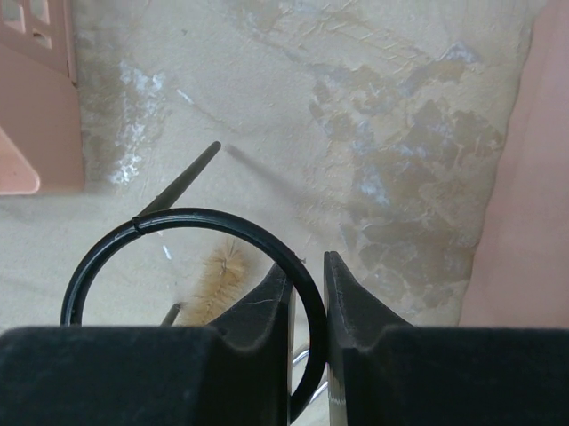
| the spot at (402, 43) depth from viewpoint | 239 millimetres. |
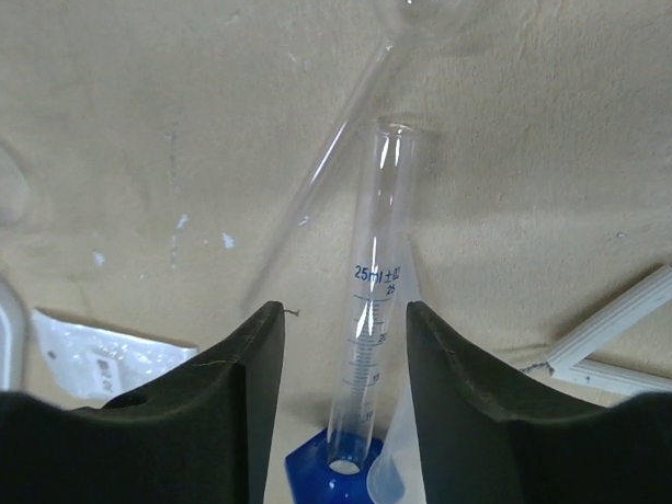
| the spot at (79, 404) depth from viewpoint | 289 millimetres. |
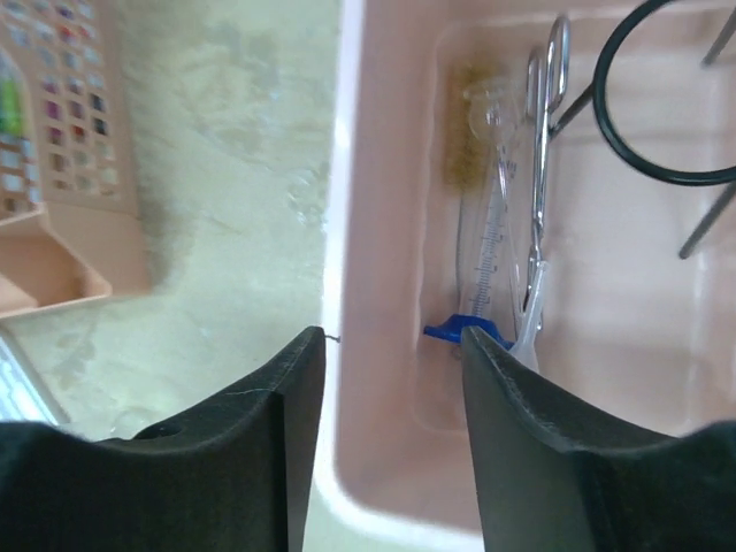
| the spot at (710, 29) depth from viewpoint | 268 millimetres. |
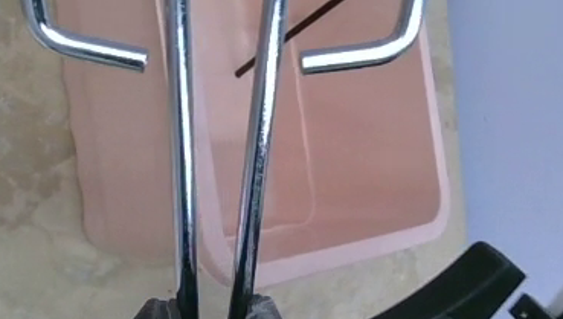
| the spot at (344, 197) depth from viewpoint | 479 millimetres. |
